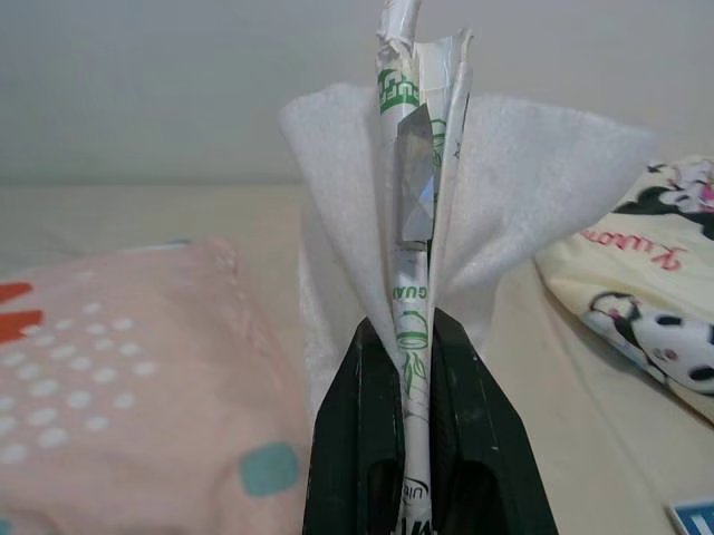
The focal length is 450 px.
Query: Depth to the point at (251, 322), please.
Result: Approximately 0.465 metres
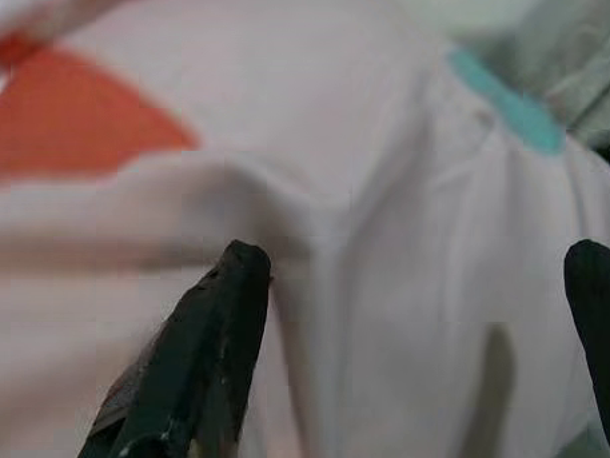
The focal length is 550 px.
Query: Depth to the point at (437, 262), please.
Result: Approximately 0.131 metres
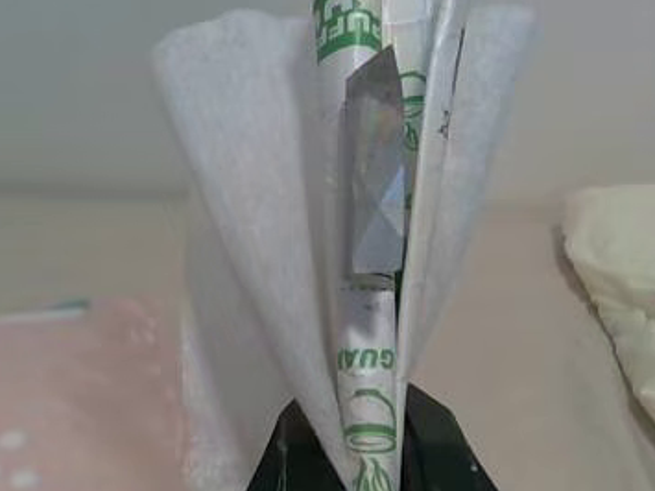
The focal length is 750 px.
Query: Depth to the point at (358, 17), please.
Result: Approximately 0.101 metres
